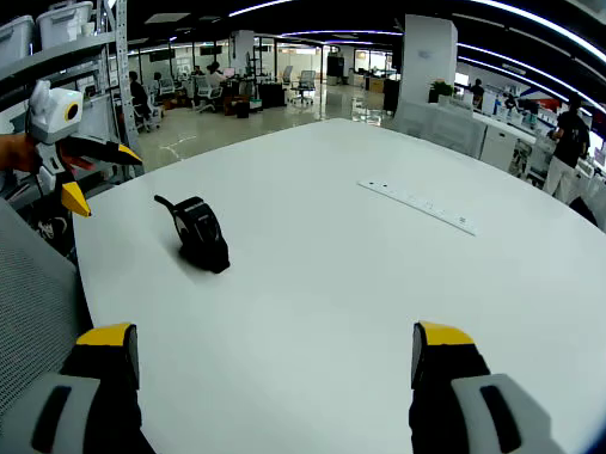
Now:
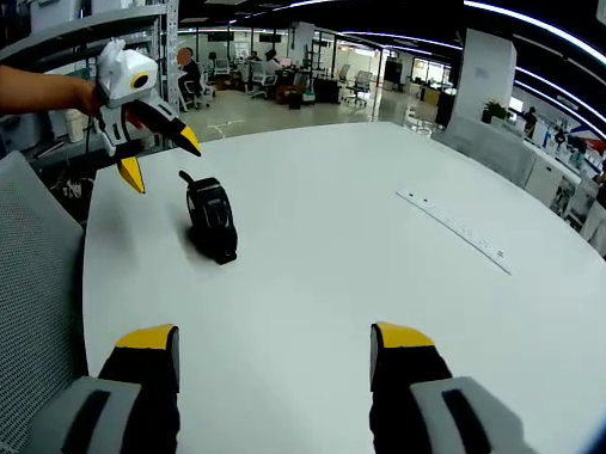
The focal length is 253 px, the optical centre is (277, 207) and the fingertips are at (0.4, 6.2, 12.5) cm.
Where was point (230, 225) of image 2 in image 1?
[219, 237]
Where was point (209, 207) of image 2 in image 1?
[200, 223]
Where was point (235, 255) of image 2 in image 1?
[229, 263]
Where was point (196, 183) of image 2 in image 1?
[181, 204]
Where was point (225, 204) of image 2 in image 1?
[213, 219]
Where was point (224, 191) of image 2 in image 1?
[209, 207]
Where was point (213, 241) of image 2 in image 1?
[206, 255]
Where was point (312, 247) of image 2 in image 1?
[295, 245]
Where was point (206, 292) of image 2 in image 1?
[207, 302]
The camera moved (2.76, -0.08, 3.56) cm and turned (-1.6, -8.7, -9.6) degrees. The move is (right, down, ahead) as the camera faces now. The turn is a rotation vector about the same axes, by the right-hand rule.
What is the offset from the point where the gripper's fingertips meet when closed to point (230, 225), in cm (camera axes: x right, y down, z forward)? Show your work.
Same point in image 1: (219, 237)
Lens distortion: small
Corrected for the turn = (219, 237) rotated by (1.6, 8.7, 9.6) degrees = (255, 223)
Disparity in x = 255 - 230 = 25 px
Pixels from centre = 255 - 277 = -22 px
Depth = (focal length * move right - pixels from centre * move ahead) / disparity = (253 * 2.76 - (-22) * 3.56) / 25 = (698.28 - (-78.32)) / 25 = 776.6 / 25 = 31.1 cm
Right of the camera = (x - centre x) * depth / focal length = (230 - 277) * 31.1 / 253 = -5.8 cm
Down from the camera = (y - centre y) * depth / focal length = (225 - 207) * 31.1 / 253 = 2.2 cm
From the fingertips = (right, down, depth) - fingertips = (-5.8, 2.2, 31.1) - (0.4, 6.2, 12.5) = (-6.2, -4.0, 18.6) cm
Between the fingers? no
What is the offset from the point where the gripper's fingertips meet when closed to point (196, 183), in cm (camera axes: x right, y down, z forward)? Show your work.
Same point in image 1: (181, 204)
Lens distortion: small
Corrected for the turn = (181, 204) rotated by (1.6, 8.7, 9.6) degrees = (225, 185)
Disparity in x = 225 - 196 = 29 px
Pixels from centre = 225 - 277 = -52 px
Depth = (focal length * move right - pixels from centre * move ahead) / disparity = (253 * 2.76 - (-52) * 3.56) / 29 = (698.28 - (-185.12)) / 29 = 883.4 / 29 = 30.5 cm
Right of the camera ~ -10.1 cm
Down from the camera ~ -3.1 cm
From the fingertips = (right, down, depth) - fingertips = (-10.1, -3.1, 30.5) - (0.4, 6.2, 12.5) = (-10.5, -9.3, 18.0) cm
Between the fingers? no
